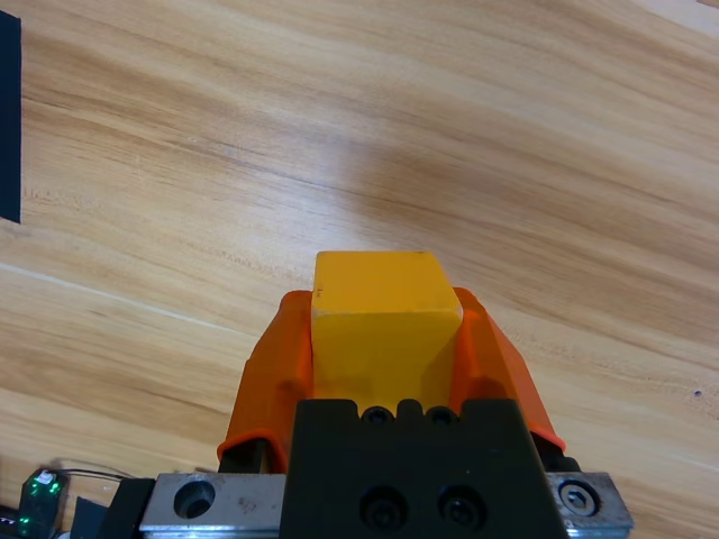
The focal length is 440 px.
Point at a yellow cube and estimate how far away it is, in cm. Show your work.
Position in the image: (385, 308)
Opposite edges: (311, 332), (455, 332)
Apparent size = 455 - 311 = 144 px
Actual size ~ 3.9 cm
Depth = focal length * actual size / apparent size = 440 * 3.9 / 144 = 11.9 cm
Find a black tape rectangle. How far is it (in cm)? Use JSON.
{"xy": [14, 191], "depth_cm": 23.3}
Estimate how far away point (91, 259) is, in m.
0.246
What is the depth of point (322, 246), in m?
0.235
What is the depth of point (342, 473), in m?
0.070
